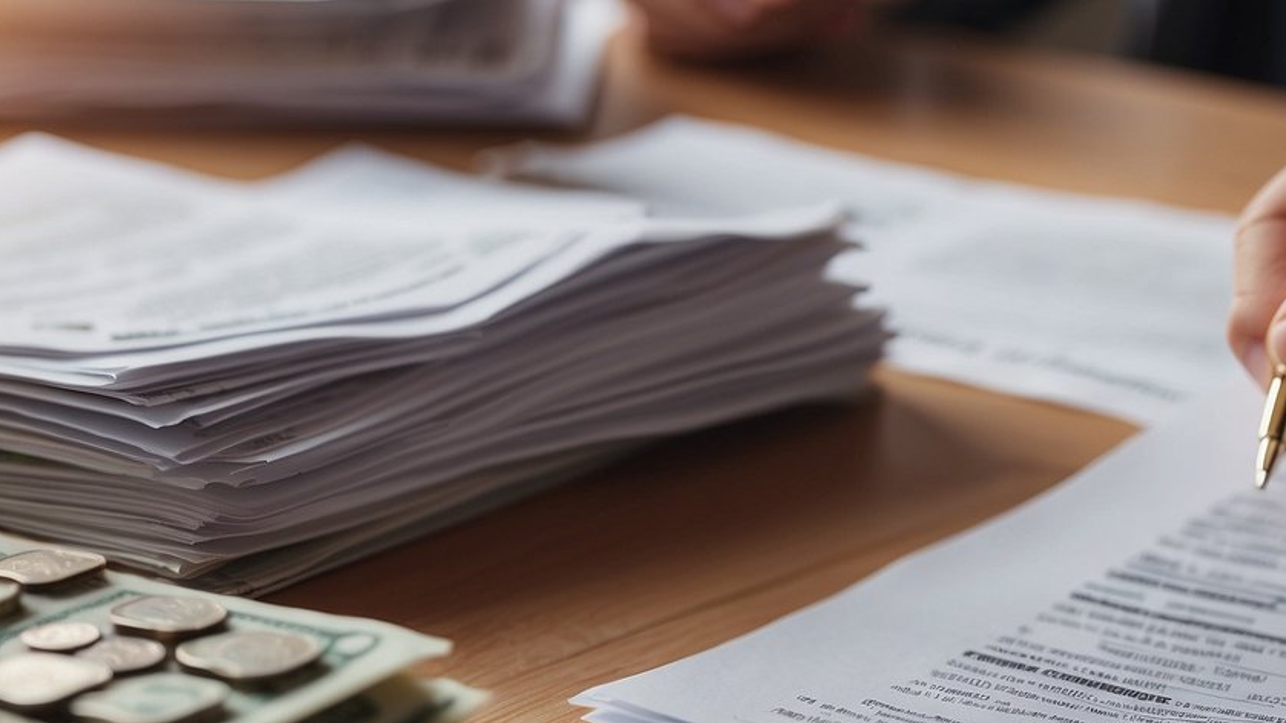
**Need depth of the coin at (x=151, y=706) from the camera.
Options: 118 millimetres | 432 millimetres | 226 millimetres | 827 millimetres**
432 millimetres

